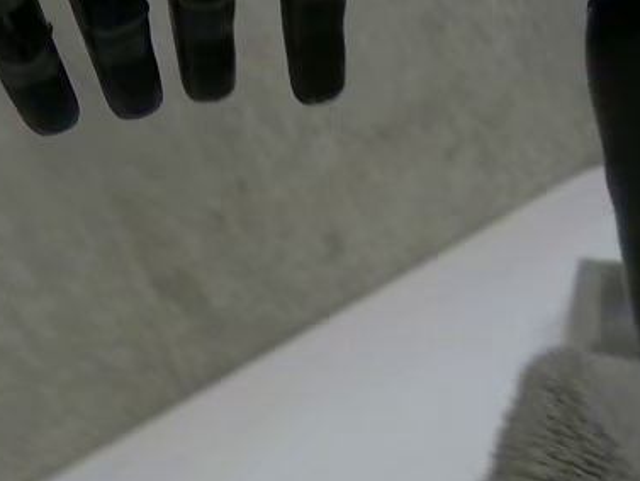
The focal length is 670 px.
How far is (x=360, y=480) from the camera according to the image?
0.40 m

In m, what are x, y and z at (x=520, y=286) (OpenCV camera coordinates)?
(0.186, 0.043, 0.614)

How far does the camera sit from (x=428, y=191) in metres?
0.82

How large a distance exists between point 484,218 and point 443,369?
396 mm

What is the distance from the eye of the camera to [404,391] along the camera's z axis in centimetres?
49.1

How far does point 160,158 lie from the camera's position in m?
0.65

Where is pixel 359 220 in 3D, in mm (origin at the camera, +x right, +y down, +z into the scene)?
(45, -22, 766)

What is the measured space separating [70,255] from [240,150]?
0.652 ft

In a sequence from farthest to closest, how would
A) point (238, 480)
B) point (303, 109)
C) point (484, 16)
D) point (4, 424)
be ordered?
1. point (484, 16)
2. point (303, 109)
3. point (4, 424)
4. point (238, 480)

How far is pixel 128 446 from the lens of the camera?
1.950ft

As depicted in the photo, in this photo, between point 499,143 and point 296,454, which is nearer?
point 296,454

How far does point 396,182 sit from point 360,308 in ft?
0.53

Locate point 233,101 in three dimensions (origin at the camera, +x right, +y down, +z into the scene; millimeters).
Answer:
(-87, -140, 693)

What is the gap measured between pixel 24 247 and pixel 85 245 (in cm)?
5.2

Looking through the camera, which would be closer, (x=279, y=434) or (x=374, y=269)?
(x=279, y=434)

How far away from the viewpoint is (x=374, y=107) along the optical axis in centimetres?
77.9

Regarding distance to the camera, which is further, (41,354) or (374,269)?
(374,269)

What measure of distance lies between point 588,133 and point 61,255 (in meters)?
0.73

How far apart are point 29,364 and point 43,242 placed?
0.11m

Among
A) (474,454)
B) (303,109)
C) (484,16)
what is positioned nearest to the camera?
(474,454)

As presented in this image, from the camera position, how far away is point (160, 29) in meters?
0.66

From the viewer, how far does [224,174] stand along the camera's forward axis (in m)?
0.69

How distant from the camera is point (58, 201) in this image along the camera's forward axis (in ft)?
1.99
